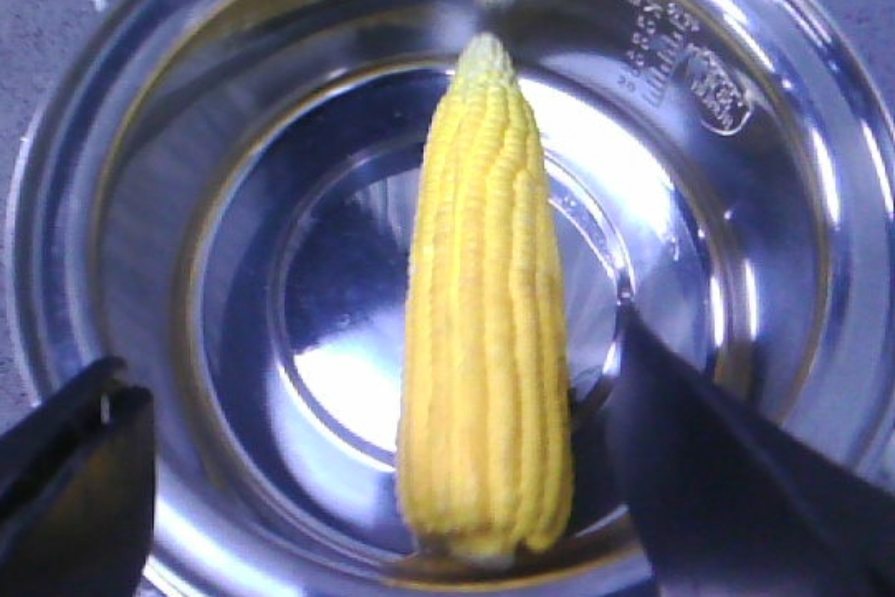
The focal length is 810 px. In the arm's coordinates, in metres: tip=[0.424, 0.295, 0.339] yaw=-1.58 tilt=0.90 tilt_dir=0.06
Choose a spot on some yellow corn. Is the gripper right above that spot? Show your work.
Yellow corn: pixel (485, 339)
Where the gripper would land: (418, 527)
Error right in the image ~ 0.022 m
Error up in the image ~ 0.048 m
Image right, in the arm's axes = (cos(yaw), sin(yaw)) = (cos(-1.58), sin(-1.58)) = (-0.009, -1.000)
Image up, in the arm's axes = (-sin(yaw), cos(yaw)) = (1.000, -0.009)
Move = error right * image right + error up * image up = 0.022 * (-0.009, -1.000) + 0.048 * (1.000, -0.009) = (0.048, -0.022) m
Target = tip + move = (0.424, 0.295) + (0.048, -0.022) = (0.472, 0.273) m
Length of the move = sqrt(0.048**2 + (-0.022)**2) = 0.053 m
Lined up (within 0.02 m)? 0.053 >= 0.02, so no
